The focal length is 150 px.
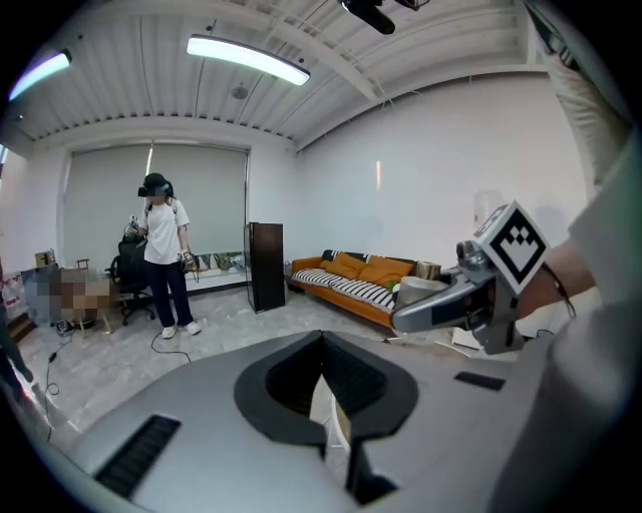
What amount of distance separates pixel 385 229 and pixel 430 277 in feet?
6.244

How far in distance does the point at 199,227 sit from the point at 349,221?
2574 mm

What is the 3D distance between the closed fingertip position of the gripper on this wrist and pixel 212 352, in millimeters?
1536

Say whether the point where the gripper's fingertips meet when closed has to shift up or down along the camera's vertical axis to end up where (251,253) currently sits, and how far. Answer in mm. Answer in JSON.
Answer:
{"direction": "up", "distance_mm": 81}

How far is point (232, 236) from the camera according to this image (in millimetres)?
2630

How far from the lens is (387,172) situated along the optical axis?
1.746 metres

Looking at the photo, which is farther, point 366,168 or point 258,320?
point 366,168

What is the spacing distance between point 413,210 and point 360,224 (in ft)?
2.533

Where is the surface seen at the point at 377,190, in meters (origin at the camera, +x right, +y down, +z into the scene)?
(0.766, -0.890, 1.892)

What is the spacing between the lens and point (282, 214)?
120.25 inches

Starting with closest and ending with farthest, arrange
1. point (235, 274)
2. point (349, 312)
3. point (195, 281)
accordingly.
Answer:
point (349, 312) < point (195, 281) < point (235, 274)

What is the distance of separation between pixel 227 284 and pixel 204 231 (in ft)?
3.356

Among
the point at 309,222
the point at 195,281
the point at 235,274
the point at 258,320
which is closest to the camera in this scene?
the point at 258,320

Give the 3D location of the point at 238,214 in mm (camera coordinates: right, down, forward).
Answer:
(-1588, -800, 2657)

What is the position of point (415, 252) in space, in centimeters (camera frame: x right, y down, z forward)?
(111.4, -4.1, 162.0)

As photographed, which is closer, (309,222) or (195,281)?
(195,281)

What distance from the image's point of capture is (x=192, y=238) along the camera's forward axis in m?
2.158

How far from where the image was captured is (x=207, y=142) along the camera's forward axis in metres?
1.977

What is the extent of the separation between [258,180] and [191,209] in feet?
4.397

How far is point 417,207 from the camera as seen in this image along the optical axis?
1.542 meters

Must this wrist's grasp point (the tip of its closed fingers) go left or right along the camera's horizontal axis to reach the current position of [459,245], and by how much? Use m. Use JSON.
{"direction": "right", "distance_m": 0.170}

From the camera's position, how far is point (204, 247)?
2.311m

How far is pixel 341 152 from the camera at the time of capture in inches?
88.51

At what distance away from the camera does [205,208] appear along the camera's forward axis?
2.245 m

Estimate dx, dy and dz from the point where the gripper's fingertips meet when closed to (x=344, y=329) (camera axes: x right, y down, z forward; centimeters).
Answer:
(23.8, 70.8, 137.8)

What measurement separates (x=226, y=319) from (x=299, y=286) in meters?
1.105
